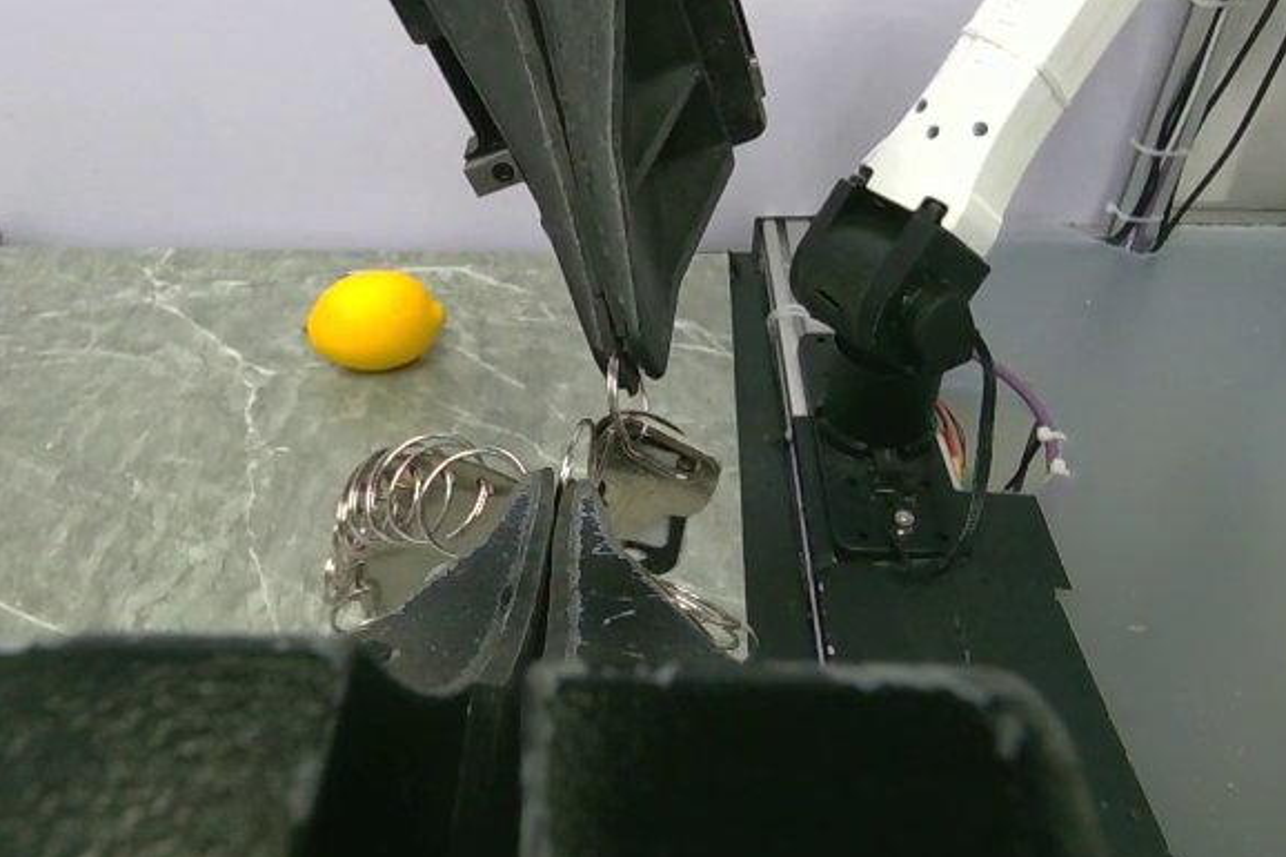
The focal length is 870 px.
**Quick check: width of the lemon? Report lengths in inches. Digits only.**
3.5

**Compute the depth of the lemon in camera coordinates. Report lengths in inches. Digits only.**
22.4

